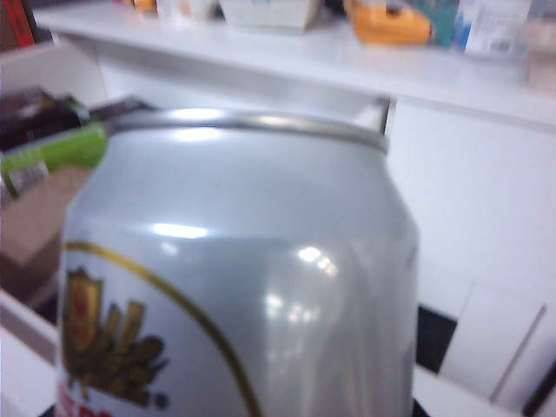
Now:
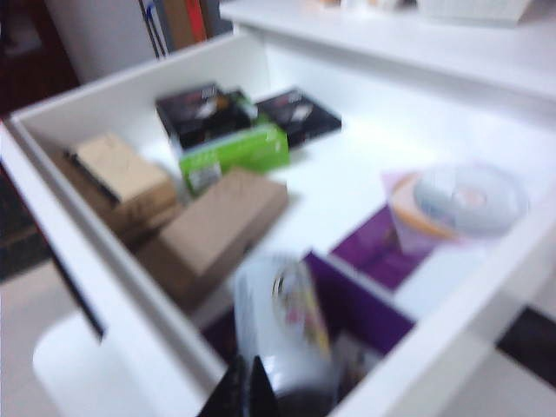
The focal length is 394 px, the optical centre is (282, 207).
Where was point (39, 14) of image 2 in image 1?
out of view
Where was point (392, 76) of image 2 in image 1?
[212, 75]
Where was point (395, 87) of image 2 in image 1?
[216, 84]
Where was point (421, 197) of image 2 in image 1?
hidden
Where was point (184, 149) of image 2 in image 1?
[4, 151]
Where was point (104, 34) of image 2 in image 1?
out of view
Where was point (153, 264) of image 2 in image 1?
out of view
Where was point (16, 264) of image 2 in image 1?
out of view
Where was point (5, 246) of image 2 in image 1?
out of view
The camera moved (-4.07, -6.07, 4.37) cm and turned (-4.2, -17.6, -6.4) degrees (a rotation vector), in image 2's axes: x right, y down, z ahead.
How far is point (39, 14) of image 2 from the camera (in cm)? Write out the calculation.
In image 1: out of view, so can't triangulate
Depth: about 172.1 cm
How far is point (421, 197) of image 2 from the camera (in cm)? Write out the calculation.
In image 1: hidden, so can't triangulate
Depth: about 46.6 cm
